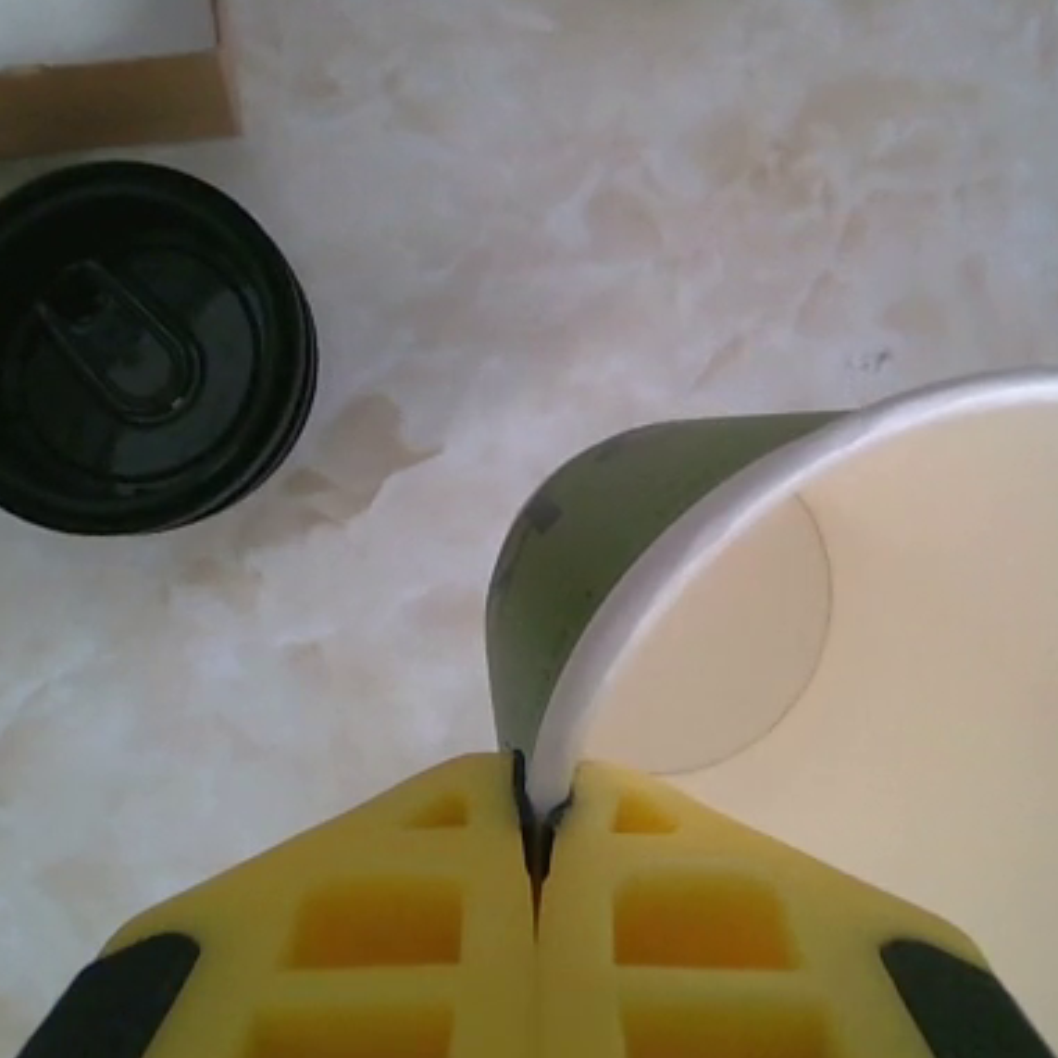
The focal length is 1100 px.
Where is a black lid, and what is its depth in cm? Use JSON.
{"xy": [115, 331], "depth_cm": 27.9}
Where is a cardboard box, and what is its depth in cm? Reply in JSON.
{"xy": [34, 106], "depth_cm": 26.9}
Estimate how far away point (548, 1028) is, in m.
0.056
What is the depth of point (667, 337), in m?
0.332
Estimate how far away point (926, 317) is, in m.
0.348
